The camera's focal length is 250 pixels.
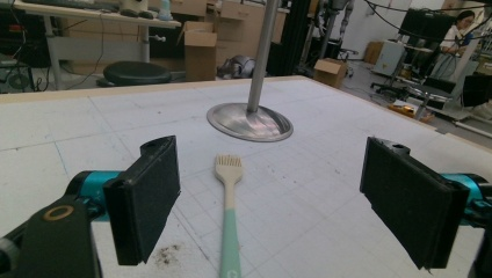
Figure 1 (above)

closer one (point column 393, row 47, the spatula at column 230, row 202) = spatula at column 230, row 202
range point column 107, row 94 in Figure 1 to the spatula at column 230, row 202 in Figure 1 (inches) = 12.8
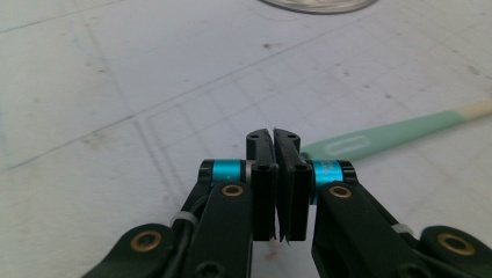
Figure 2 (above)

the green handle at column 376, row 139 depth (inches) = 5.7
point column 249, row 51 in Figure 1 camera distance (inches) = 127.3
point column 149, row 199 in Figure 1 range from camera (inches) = 2.8
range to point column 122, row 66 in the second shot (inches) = 6.8
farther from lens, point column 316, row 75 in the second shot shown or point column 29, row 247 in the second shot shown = point column 316, row 75 in the second shot shown
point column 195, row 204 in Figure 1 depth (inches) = 9.7
